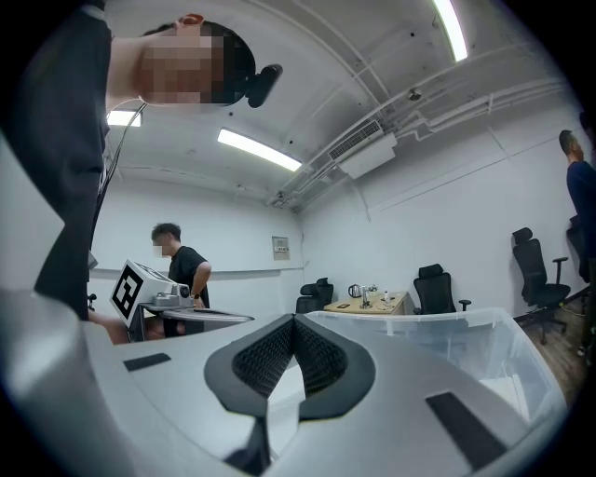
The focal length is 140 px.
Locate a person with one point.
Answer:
(184, 265)

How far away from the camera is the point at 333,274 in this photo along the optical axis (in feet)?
9.214

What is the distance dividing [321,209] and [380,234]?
57.46 inches

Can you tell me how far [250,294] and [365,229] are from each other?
2.420 m

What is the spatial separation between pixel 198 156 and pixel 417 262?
3829 mm

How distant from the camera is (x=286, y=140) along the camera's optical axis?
201.0 centimetres

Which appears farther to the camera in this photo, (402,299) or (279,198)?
(279,198)

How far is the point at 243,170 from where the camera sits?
7.960 ft

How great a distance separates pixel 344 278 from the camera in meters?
2.627

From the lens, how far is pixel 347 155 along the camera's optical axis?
1.908 m

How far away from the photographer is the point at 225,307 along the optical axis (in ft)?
6.783

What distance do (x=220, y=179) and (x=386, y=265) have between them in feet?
10.419

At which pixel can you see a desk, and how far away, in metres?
[372,306], 1.454 metres

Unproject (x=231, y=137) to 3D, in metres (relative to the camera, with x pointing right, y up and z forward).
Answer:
(-0.755, 1.221, 1.355)

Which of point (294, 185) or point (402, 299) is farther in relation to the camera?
point (294, 185)

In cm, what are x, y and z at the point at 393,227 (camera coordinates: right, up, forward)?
(161.2, 21.7, 204.0)

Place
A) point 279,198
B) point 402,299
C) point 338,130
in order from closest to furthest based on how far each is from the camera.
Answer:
1. point 402,299
2. point 338,130
3. point 279,198

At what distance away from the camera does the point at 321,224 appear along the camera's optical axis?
317.3cm

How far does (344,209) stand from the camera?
9.100ft
